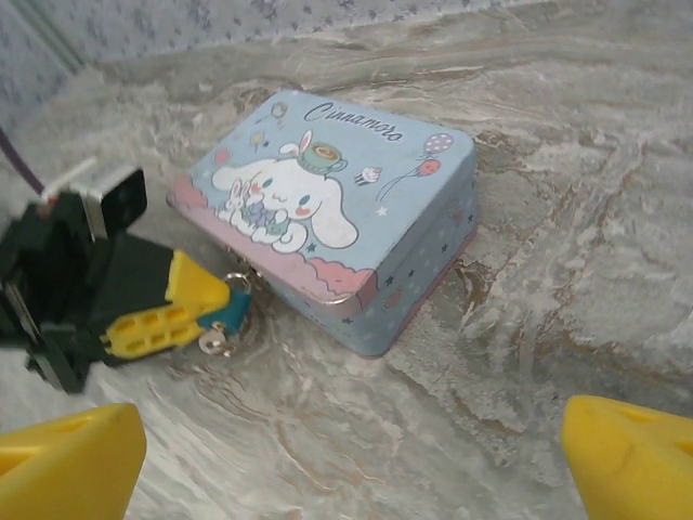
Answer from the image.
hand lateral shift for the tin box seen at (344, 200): left 0.4 cm
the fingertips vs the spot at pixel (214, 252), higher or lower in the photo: lower
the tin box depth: 23.3 cm
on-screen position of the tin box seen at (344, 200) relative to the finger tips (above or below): above
